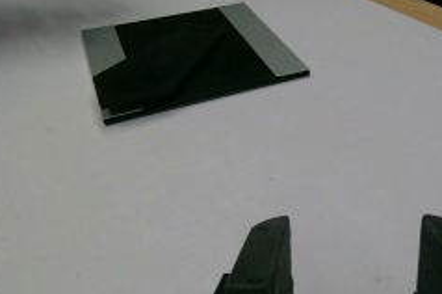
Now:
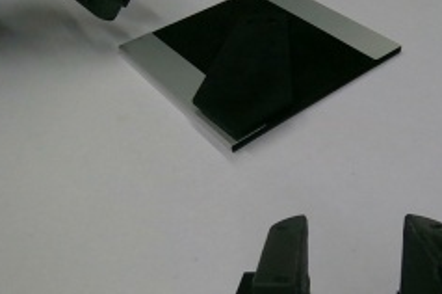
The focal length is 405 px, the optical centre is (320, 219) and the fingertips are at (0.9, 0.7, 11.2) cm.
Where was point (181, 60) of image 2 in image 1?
[122, 51]
